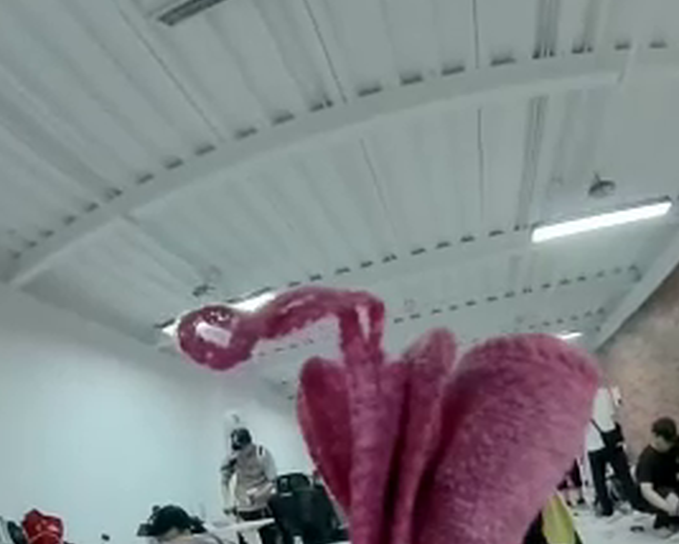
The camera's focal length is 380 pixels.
**Question:** Tell me by how much point (670, 230) is farther from the camera than point (400, 100). Reply in plain English.
**Answer:** About 1.06 meters.

**Question:** Tell me by how much point (644, 372) is farther from the camera than point (123, 540). Reply in plain English.
**Answer:** About 1.10 meters.

**Question:** Tell me by how much point (461, 227) is farther from the camera than point (624, 148). Reply in plain English.
**Answer:** About 0.86 meters.

